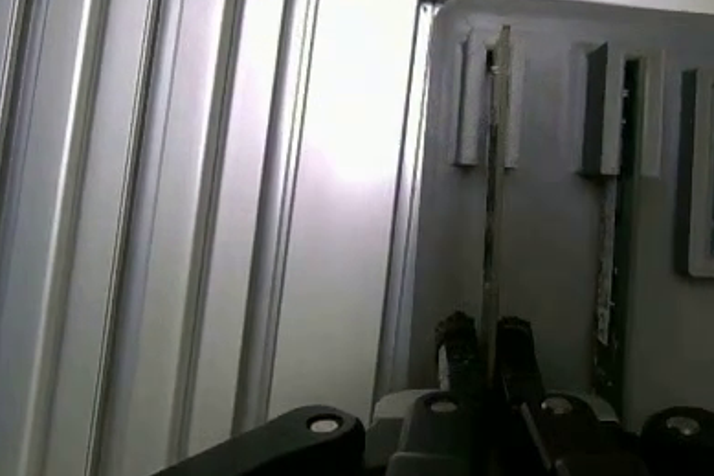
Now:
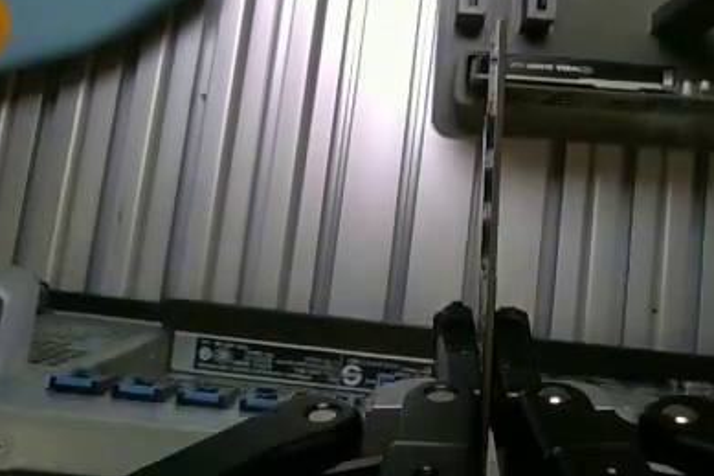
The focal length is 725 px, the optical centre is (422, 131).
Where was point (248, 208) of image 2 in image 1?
out of view
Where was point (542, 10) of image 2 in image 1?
out of view
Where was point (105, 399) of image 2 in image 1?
out of view
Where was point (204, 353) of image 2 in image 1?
out of view
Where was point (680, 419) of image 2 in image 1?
on the gripper
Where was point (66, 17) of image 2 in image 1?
out of view
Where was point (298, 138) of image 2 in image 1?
out of view
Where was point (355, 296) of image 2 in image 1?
out of view
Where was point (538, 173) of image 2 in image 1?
out of view
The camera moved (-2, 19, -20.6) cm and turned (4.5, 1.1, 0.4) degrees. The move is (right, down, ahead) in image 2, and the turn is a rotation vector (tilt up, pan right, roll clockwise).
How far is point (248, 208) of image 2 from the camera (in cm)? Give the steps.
Match in image 1: out of view, so can't triangulate
Depth by eye ≈ 38.3 cm
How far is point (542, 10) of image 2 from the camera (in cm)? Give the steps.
Match in image 1: out of view, so can't triangulate
Depth by eye ≈ 37.3 cm
